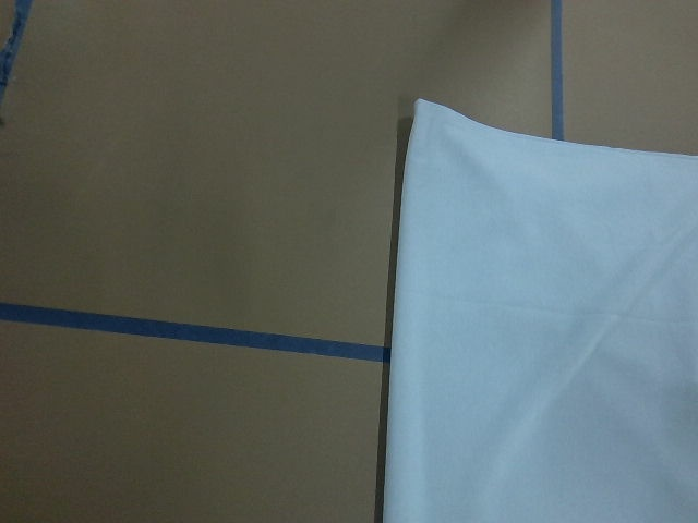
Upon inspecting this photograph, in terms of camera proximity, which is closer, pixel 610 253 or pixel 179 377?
pixel 179 377

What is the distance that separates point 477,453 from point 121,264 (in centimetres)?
25.7

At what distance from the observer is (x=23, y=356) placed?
11.50 inches

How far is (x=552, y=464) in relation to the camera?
13.38 inches

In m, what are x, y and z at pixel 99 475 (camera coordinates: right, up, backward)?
(-0.141, -0.120, -0.287)

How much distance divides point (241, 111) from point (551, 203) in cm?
24.0

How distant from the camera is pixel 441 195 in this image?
0.369 meters

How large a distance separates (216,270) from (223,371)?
63mm

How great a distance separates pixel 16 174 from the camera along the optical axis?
0.315m

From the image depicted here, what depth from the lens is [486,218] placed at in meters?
0.373

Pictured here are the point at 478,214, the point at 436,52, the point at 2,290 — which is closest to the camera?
the point at 2,290

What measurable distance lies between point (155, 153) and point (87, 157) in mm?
41

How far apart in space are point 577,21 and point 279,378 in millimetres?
389

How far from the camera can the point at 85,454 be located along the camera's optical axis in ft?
0.943

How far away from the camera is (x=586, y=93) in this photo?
16.53 inches

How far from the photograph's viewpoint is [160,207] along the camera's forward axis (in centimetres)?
32.8

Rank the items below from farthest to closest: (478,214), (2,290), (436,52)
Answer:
(436,52), (478,214), (2,290)

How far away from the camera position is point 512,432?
33.9 cm

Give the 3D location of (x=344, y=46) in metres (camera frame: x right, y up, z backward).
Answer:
(-0.004, 0.165, -0.383)

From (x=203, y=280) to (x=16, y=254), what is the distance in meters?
0.110

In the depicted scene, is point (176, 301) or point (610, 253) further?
point (610, 253)

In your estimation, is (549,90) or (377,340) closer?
(377,340)

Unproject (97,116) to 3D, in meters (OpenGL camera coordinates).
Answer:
(-0.166, 0.098, -0.333)
